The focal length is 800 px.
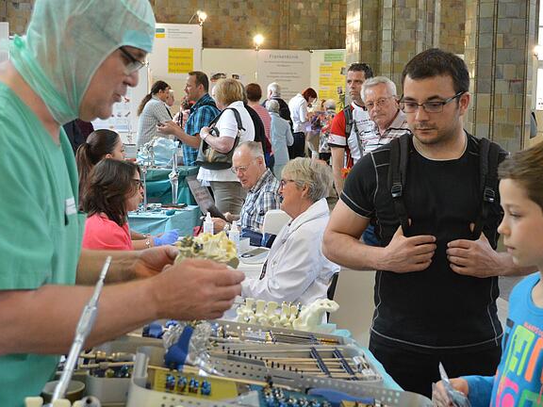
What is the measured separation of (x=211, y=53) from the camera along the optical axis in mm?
21672

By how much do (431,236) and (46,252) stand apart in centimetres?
155

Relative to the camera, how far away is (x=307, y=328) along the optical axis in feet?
9.14

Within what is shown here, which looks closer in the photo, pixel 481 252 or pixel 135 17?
pixel 135 17

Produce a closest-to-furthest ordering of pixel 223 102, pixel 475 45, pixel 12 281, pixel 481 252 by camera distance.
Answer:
1. pixel 12 281
2. pixel 481 252
3. pixel 223 102
4. pixel 475 45

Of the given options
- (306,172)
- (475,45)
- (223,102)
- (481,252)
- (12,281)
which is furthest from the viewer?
(475,45)

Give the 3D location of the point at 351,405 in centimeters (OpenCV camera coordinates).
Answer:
(18, 47, 185)

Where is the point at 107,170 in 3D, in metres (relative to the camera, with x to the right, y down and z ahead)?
(-0.93, -0.19, 4.56)

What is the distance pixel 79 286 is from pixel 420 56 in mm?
1708

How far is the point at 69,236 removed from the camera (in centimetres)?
165

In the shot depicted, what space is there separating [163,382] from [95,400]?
0.53 feet

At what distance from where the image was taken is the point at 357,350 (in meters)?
2.37

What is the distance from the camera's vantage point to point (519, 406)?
1947mm

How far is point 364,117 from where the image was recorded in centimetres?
665

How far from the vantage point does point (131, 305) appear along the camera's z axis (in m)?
1.43

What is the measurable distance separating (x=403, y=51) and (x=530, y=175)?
12.7m

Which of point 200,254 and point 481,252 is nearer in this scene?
point 200,254

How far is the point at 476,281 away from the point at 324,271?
1434 mm

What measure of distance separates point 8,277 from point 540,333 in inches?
49.8

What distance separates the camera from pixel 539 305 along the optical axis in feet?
6.59

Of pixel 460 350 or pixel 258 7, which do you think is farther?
pixel 258 7

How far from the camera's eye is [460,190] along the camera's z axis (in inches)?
106

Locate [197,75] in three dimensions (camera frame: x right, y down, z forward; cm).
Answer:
(-81, -140, 880)
